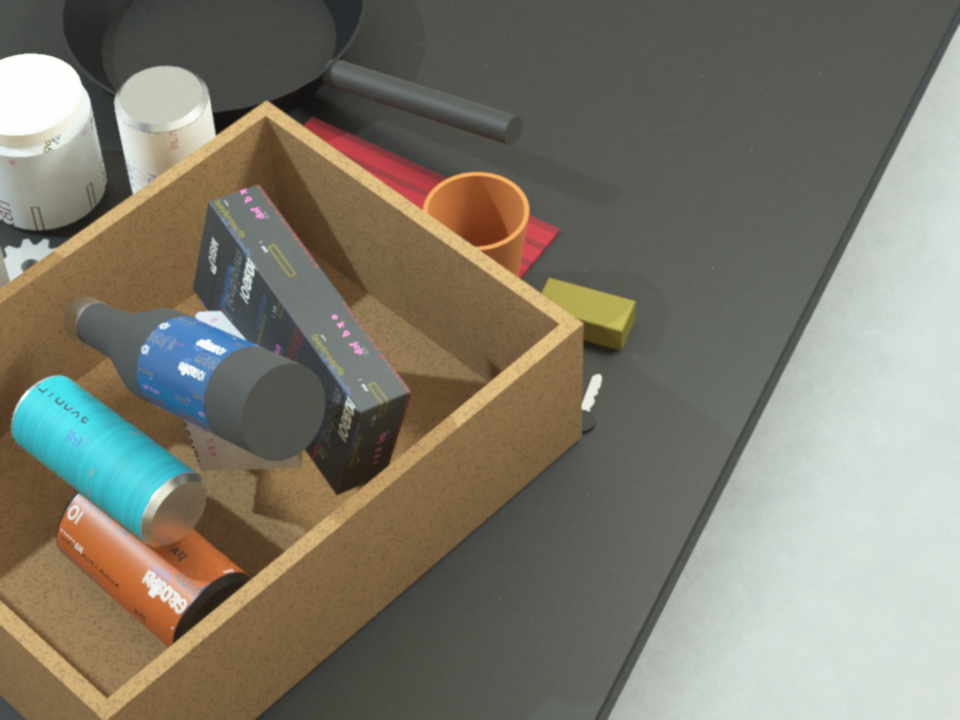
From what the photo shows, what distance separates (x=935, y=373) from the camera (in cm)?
238.9

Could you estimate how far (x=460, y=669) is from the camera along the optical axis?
145.5 centimetres

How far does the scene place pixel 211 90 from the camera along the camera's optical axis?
1.786m

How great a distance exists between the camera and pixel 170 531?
55.61 inches

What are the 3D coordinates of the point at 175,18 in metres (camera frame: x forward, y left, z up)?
(1.840, 0.244, 0.273)

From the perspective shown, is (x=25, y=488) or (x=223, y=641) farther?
(x=25, y=488)

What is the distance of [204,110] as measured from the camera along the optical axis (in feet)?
5.276

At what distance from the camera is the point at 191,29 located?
1.831 m

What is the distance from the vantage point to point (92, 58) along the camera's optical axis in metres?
1.795

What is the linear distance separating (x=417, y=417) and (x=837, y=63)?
474 millimetres

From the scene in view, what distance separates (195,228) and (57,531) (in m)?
0.257

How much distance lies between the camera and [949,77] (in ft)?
8.744

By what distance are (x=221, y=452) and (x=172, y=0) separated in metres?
0.510

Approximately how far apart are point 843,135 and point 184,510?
623 millimetres

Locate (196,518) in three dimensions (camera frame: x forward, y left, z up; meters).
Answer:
(1.427, 0.176, -0.098)

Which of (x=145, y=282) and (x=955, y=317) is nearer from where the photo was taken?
(x=145, y=282)
